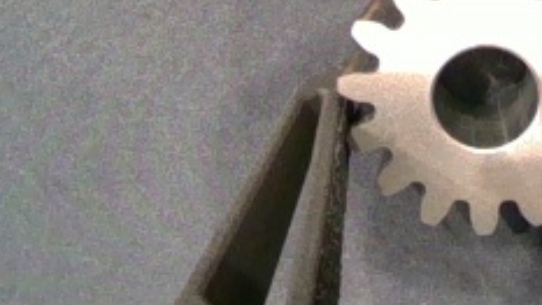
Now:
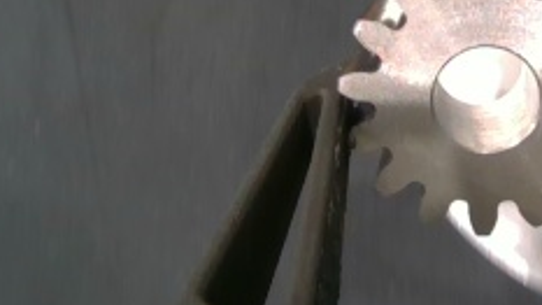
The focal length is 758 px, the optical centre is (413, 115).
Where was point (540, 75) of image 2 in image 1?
moved
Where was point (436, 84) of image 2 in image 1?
moved
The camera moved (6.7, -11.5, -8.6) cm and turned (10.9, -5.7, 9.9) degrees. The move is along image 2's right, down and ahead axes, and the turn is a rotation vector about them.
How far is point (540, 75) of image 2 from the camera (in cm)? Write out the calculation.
Match in image 1: it moved, so can't triangulate
Depth ~ 10.5 cm
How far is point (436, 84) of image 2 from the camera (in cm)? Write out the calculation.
Match in image 1: it moved, so can't triangulate
Depth ~ 10.9 cm
